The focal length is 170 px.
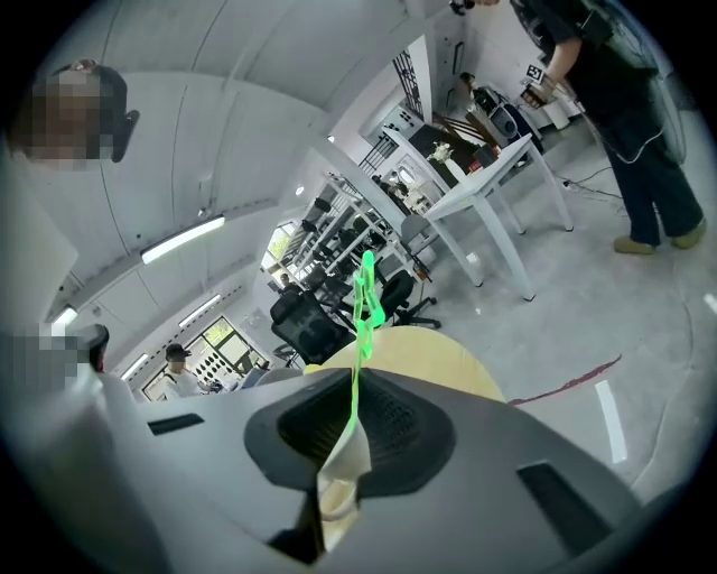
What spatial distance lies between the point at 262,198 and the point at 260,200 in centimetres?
5.4

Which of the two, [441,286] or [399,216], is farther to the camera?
[399,216]

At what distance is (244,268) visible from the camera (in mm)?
3961

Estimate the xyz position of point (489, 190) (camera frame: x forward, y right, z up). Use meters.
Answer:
(0.646, 0.641, 0.461)

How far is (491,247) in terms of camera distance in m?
1.580

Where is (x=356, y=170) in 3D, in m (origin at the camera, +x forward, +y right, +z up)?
(2.264, -0.029, 1.692)

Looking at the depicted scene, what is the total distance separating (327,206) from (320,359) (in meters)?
1.863

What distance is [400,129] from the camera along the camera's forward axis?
595.2cm

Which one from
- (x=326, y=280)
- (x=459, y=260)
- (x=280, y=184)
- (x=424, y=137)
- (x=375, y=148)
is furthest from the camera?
(x=375, y=148)

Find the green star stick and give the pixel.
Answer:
(366, 295)

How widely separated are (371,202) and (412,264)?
1124mm

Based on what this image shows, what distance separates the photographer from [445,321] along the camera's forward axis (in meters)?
1.340

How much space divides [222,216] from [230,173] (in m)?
0.610

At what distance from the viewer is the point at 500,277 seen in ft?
3.921

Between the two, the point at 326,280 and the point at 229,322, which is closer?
the point at 326,280

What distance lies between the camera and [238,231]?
2.876 metres

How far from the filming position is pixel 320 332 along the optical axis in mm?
1431

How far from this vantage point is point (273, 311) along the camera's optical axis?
1433 millimetres
